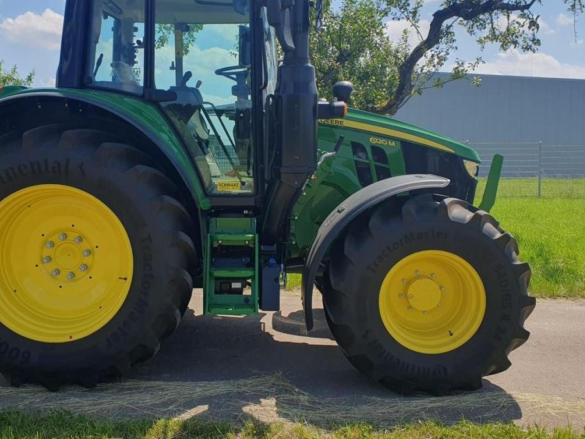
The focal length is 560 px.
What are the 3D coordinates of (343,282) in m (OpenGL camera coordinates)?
(0.30, -0.37, -3.38)

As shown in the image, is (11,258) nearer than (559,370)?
Yes

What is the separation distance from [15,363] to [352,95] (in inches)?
321

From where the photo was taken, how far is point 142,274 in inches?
128

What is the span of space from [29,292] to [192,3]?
2.13 metres

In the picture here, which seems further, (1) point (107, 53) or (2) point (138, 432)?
(1) point (107, 53)

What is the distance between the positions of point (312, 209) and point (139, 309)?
1.54m

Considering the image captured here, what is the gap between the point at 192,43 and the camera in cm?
373

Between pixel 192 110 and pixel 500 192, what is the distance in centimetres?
1625

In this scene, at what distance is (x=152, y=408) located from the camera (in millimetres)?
3090

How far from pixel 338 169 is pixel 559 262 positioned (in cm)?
421

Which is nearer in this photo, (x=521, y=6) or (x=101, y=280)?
(x=101, y=280)

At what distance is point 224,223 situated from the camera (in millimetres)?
3710

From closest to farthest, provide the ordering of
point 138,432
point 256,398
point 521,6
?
point 138,432 < point 256,398 < point 521,6

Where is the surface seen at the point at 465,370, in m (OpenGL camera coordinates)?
(1.01, -0.89, -3.45)

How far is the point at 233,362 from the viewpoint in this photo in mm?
3873

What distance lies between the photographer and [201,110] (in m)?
3.72

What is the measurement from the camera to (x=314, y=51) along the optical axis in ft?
32.9

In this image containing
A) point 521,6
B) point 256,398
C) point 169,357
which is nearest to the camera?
point 256,398

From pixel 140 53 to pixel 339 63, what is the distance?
7.16m

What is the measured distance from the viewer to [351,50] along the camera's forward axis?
10267 millimetres

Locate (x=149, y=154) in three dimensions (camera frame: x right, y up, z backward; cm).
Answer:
(-93, 42, -358)

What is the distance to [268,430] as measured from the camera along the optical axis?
9.48 feet
